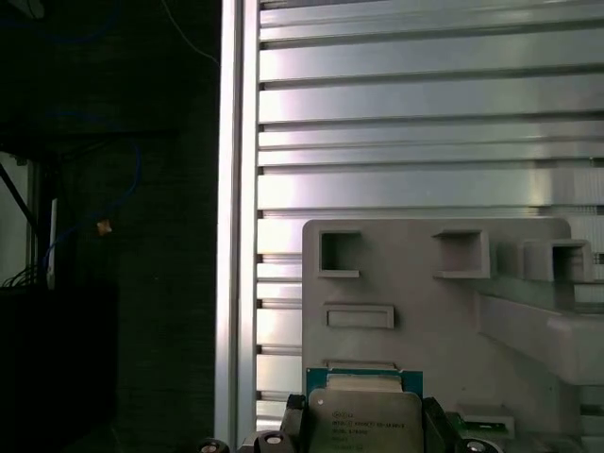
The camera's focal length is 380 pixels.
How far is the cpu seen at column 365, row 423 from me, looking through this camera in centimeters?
14.3 centimetres

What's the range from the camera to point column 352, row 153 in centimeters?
33.3 centimetres

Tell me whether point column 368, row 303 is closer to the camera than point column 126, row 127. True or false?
true

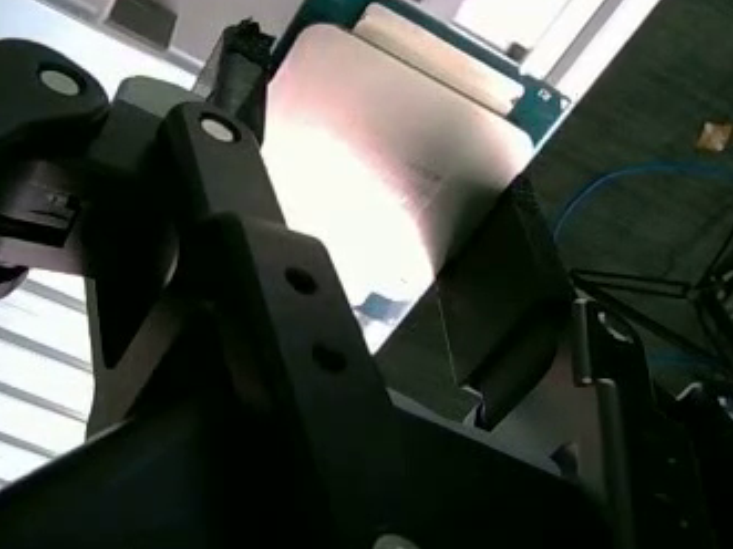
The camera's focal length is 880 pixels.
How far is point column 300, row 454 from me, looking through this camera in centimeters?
7.2 centimetres

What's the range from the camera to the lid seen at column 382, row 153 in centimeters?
15.2 centimetres

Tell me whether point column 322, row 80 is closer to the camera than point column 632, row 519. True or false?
false

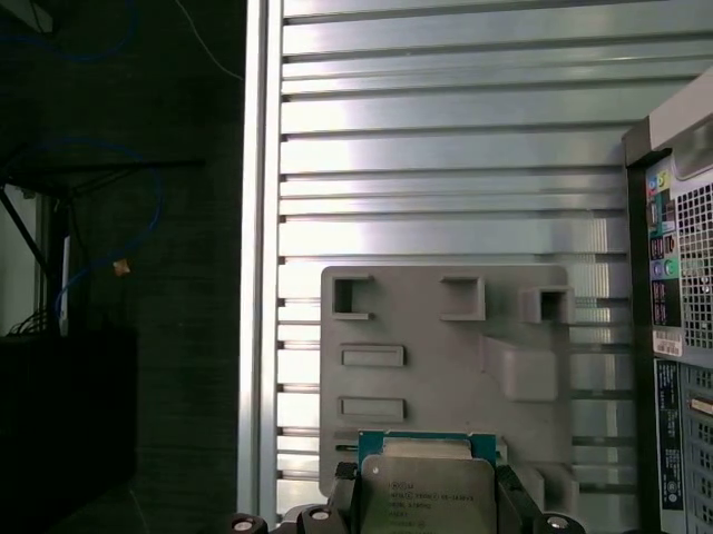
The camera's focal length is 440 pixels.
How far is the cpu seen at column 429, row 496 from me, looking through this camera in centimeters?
14.2 centimetres

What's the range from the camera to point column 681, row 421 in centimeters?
33.0 centimetres

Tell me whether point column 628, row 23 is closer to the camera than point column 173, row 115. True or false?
true

